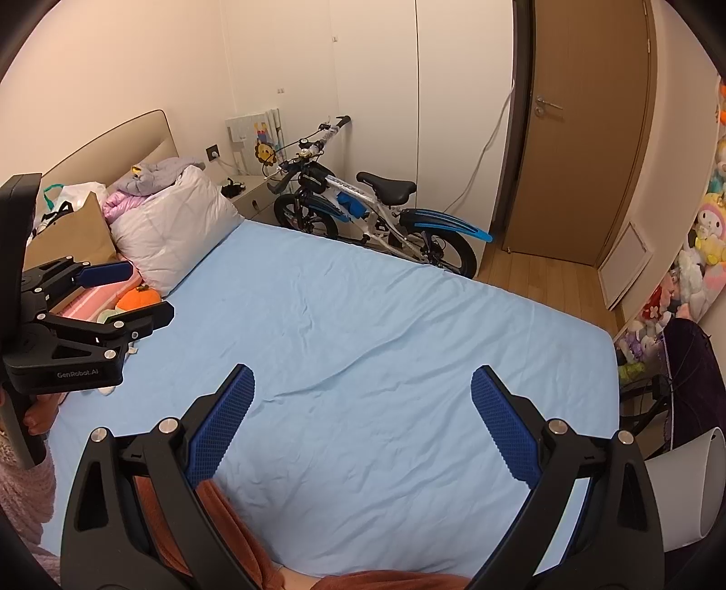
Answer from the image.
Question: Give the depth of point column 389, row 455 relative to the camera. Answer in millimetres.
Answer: 448

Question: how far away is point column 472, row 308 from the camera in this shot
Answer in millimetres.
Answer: 684

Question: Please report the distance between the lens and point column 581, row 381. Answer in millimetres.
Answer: 496

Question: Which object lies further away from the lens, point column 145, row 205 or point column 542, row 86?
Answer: point column 542, row 86

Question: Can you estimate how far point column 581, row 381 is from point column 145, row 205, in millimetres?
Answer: 1383

